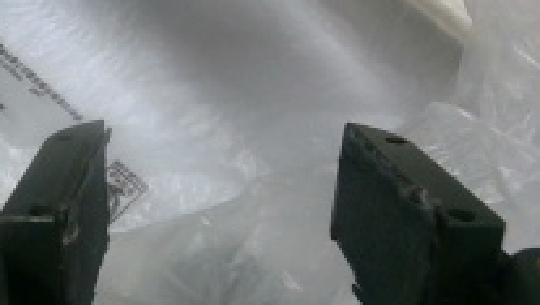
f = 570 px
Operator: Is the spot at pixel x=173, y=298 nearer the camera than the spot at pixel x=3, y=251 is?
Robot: no
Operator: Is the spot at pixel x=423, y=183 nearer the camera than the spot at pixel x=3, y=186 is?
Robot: yes
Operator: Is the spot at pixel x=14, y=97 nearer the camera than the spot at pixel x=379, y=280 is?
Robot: no
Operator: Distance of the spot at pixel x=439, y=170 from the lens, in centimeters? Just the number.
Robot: 8.9
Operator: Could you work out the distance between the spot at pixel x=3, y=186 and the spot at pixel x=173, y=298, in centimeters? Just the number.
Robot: 7.2
